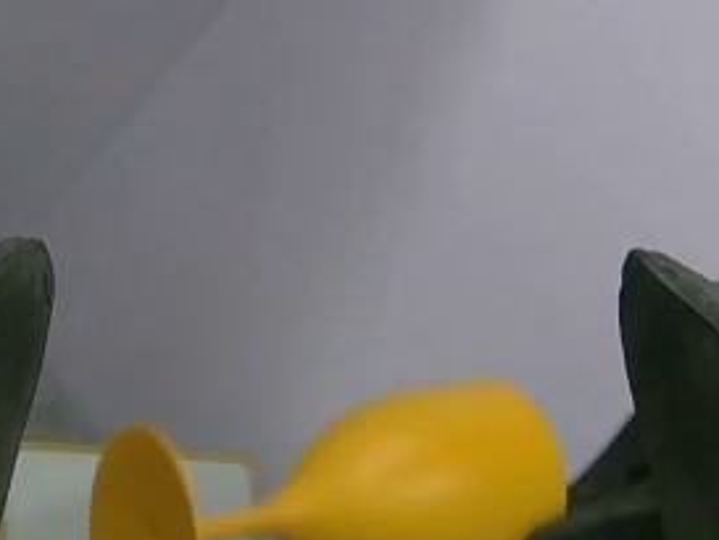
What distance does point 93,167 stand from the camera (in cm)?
118.5

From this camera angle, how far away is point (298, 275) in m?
1.05

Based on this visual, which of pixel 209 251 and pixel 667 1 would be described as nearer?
pixel 667 1

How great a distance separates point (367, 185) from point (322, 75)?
131 millimetres

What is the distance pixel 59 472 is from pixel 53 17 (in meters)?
0.44

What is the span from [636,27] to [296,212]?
38.0 centimetres

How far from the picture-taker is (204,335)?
3.592 ft

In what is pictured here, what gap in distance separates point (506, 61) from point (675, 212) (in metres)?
0.21

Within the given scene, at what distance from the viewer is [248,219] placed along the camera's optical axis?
1081mm

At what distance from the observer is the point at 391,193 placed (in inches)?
39.78

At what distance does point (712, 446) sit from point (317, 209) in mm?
936

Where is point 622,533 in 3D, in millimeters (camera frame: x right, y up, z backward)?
(106, -105, -433)

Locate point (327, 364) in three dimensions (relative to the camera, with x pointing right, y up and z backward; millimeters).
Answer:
(-31, -89, -1026)

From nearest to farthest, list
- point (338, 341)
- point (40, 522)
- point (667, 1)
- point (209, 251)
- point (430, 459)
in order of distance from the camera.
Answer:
point (430, 459) → point (40, 522) → point (667, 1) → point (338, 341) → point (209, 251)

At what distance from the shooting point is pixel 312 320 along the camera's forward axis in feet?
3.40

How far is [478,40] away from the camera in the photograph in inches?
38.60

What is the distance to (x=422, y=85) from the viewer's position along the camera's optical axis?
100.3 cm

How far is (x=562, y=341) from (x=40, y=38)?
57.4 centimetres

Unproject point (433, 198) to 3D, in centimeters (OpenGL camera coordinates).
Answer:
(7.0, 7.0, -99.0)

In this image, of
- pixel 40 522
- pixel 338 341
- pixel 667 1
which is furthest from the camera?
pixel 338 341

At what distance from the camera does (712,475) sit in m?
0.12

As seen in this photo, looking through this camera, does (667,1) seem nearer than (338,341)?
Yes
